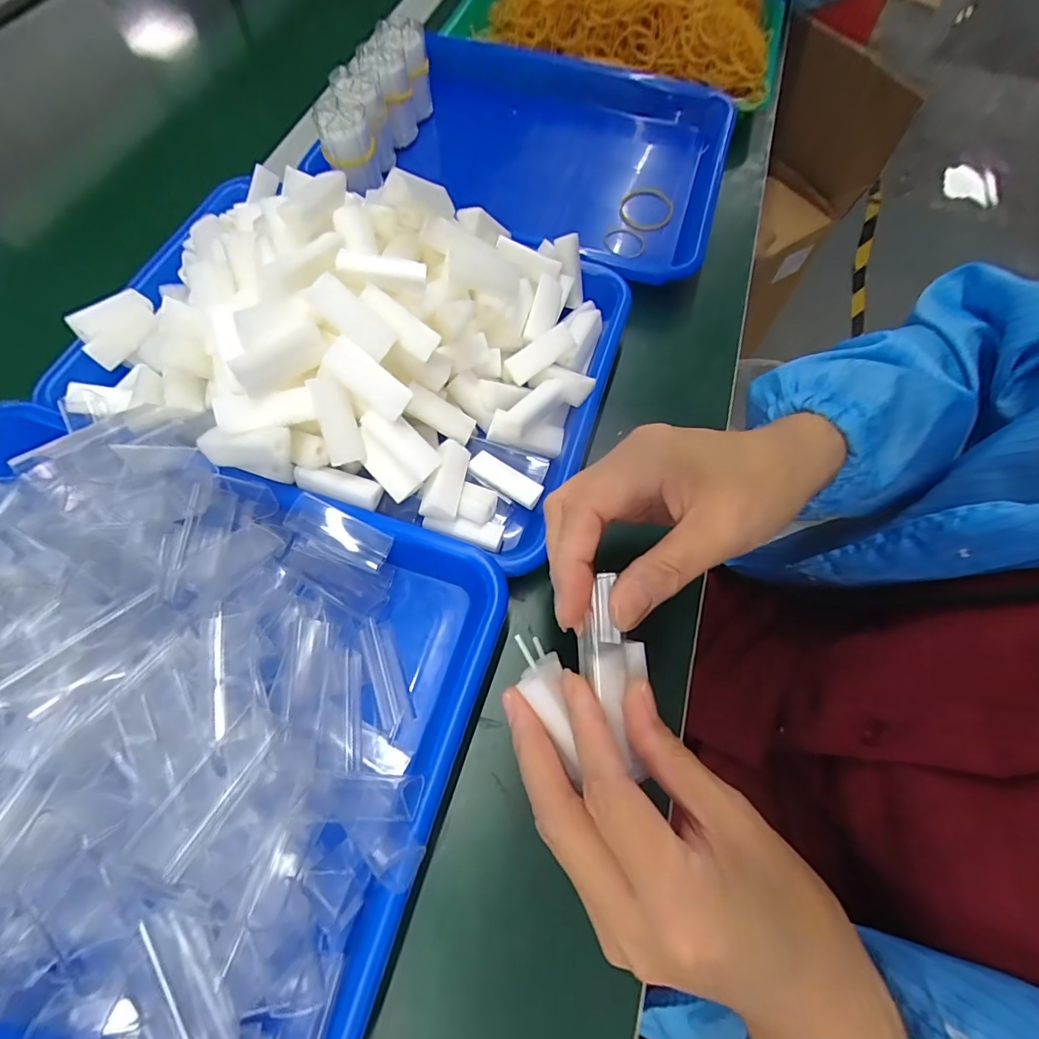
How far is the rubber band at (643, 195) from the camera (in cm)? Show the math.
Endpoints: (618, 209), (674, 209)
Real size ≈ 4.9 cm
Apparent size = 674 − 618 = 56 px
Focal length ≈ 480 px
Depth = focal length × real size ÷ apparent size = 480 × 4.9 ÷ 56 = 42.0 cm
